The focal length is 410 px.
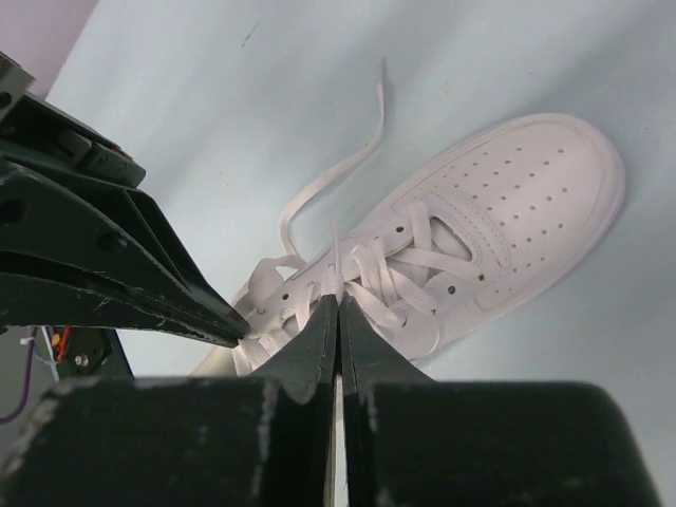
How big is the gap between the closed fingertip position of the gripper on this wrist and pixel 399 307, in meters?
0.041

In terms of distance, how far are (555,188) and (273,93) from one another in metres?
0.242

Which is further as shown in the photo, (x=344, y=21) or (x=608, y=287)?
(x=344, y=21)

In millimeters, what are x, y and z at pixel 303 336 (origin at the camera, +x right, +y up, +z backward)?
(-10, -20, -103)

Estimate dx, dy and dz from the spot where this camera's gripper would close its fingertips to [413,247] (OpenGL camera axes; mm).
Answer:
(35, 21, -46)

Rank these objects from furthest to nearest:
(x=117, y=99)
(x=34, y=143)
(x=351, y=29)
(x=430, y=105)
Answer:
(x=117, y=99) → (x=351, y=29) → (x=430, y=105) → (x=34, y=143)

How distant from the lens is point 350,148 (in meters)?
0.299

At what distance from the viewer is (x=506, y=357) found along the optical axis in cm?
23.9

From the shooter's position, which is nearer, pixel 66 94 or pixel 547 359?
pixel 547 359

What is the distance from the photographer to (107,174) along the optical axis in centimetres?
15.8

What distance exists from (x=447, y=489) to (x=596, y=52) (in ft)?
0.872

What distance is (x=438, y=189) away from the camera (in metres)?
0.205

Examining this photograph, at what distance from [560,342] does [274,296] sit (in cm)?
15.8

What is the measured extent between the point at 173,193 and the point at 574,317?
352 mm

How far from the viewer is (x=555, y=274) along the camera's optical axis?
0.637ft

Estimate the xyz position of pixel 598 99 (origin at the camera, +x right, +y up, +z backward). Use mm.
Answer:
(138, 85, -221)

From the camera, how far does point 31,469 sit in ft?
0.100

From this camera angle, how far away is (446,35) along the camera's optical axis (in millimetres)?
266

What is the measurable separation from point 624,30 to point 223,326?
0.254m

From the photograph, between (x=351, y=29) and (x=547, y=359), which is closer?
(x=547, y=359)

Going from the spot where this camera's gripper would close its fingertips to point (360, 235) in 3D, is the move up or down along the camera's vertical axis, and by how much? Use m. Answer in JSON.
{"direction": "up", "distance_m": 0.028}

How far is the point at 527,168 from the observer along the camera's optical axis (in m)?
0.188

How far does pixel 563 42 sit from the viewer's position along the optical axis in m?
0.231

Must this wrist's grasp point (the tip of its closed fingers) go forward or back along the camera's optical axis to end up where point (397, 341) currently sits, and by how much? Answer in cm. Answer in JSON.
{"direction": "forward", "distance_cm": 3.6}

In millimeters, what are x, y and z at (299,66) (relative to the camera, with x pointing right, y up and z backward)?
(-34, 151, -327)

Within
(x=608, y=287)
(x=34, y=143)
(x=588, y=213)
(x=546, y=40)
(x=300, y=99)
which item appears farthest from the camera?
(x=300, y=99)

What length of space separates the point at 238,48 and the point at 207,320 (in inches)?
11.36
